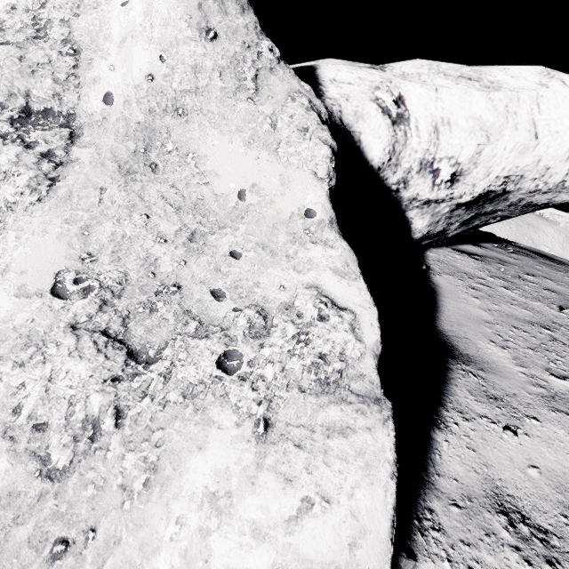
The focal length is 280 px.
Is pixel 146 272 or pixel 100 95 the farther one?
pixel 100 95

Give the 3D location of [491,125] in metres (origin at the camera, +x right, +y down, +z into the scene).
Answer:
(2.05, -1.57, 2.82)

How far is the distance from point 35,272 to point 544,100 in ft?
14.6

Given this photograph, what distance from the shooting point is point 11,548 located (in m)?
0.88

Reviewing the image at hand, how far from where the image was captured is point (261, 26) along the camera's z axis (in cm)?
192

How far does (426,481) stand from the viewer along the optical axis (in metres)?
1.38

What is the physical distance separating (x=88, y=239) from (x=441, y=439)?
212cm

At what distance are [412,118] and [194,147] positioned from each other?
7.29 feet

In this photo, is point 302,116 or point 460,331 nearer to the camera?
point 302,116

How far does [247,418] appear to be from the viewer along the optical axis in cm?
102

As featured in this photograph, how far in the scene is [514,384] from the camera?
6.36ft

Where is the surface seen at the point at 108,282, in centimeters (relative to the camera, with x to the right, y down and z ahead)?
(-82, -1, 132)

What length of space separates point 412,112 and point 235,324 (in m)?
2.81

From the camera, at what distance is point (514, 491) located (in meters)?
1.36

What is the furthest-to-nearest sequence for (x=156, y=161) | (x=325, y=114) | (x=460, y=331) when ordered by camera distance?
(x=460, y=331), (x=325, y=114), (x=156, y=161)

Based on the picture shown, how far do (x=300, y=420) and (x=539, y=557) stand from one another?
117 centimetres

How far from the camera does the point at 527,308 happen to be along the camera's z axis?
10.2ft

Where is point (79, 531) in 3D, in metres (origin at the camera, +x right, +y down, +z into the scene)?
(-0.65, 0.78, 0.90)

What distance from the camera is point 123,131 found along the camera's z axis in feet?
5.47

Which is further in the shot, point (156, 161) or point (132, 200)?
point (156, 161)

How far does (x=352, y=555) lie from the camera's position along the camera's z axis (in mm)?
812

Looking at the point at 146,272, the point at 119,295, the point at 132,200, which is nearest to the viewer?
the point at 119,295

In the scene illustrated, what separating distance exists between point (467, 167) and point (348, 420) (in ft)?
10.1
